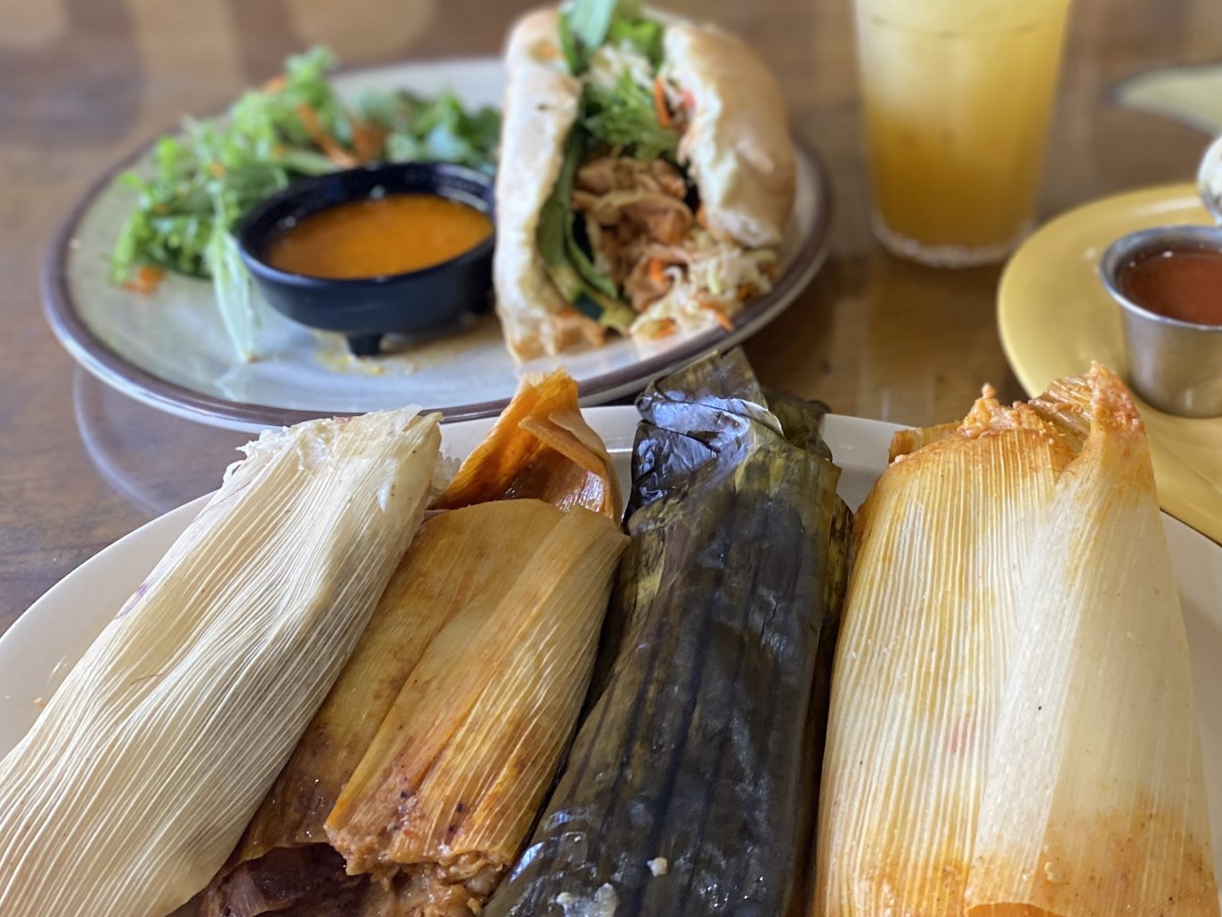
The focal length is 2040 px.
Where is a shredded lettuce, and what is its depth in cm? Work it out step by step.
Pixel: (272, 161)
Endpoints: (117, 248), (454, 93)
Apparent span = √((454 - 117)² + (248 - 93)²) = 371 px
Real span ≈ 12.3 cm
Distance = focal length × real span / apparent span = 2040 × 12.3 / 371 = 67.6 cm
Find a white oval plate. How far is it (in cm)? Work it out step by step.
Pixel: (324, 364)
Endpoints: (57, 330), (817, 268)
Apparent span = √((817 - 57)² + (330 - 268)²) = 763 px
Real span ≈ 22.2 cm
Distance = focal length × real span / apparent span = 2040 × 22.2 / 763 = 59.4 cm
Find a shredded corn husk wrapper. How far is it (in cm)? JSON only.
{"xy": [1010, 742], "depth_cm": 41.8}
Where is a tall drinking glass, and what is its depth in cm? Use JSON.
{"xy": [960, 21], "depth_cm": 62.9}
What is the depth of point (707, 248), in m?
0.60
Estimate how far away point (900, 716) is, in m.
0.43
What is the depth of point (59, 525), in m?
0.54
